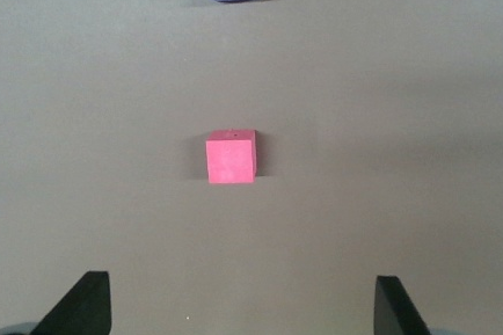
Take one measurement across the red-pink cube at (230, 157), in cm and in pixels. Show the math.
Physical size: about 6.6 cm
Endpoints: (206, 157), (256, 157)
Size in pixels = 256 - 206 = 50 px
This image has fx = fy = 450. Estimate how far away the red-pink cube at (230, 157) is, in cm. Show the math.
Depth = focal length * physical size / size in pixels = 450 * 6.6 / 50 = 59.4 cm
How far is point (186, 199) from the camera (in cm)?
67.0
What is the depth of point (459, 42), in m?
0.605
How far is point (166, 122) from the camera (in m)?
0.645
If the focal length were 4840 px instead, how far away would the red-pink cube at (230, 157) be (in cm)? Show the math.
Depth = focal length * physical size / size in pixels = 4840 * 6.6 / 50 = 638.9 cm
